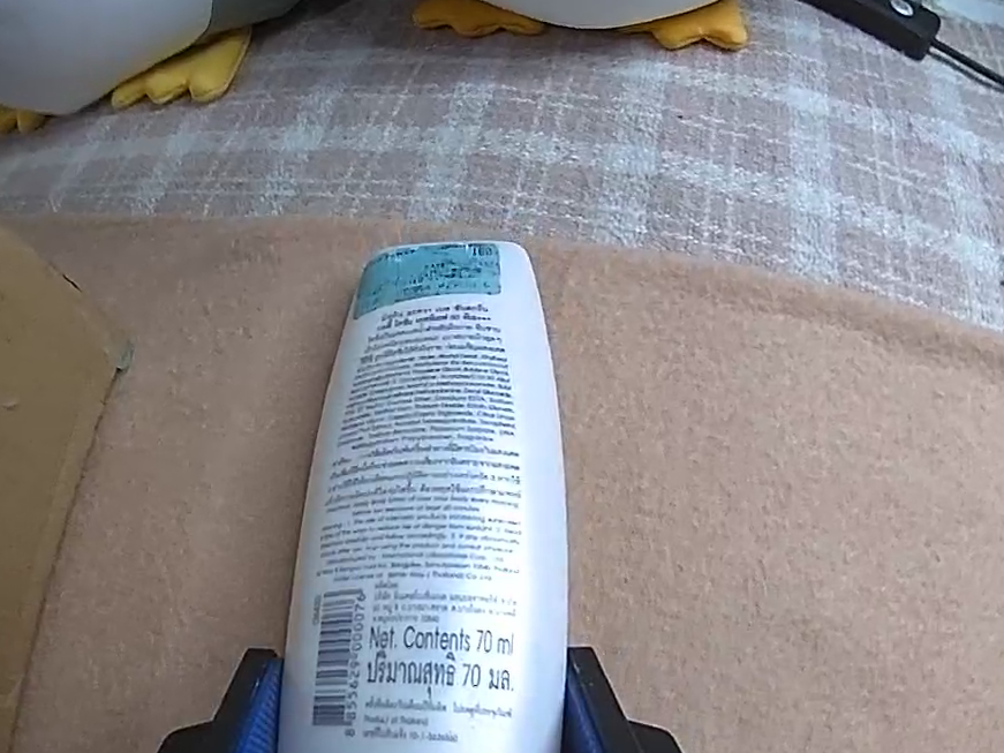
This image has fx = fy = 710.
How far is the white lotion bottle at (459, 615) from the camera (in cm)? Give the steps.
Physical span: about 4.4 cm
Opposite edges: (291, 603), (565, 624)
Span in pixels = sqrt((565 - 291)^2 + (624 - 603)^2) = 275 px
Distance = focal length * physical span / span in pixels = 710 * 4.4 / 275 = 11.4 cm
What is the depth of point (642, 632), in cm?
12.7
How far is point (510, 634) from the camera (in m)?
0.102
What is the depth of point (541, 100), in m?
0.179
